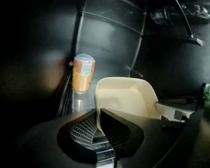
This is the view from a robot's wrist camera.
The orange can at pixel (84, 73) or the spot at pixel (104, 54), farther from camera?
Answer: the spot at pixel (104, 54)
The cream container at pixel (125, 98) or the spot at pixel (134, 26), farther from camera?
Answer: the spot at pixel (134, 26)
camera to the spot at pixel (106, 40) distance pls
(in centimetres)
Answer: 23.5 centimetres
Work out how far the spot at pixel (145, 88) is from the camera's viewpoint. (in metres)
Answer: 0.176 metres
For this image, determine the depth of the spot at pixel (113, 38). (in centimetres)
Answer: 24.0 centimetres
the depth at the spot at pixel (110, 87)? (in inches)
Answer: 6.3 inches
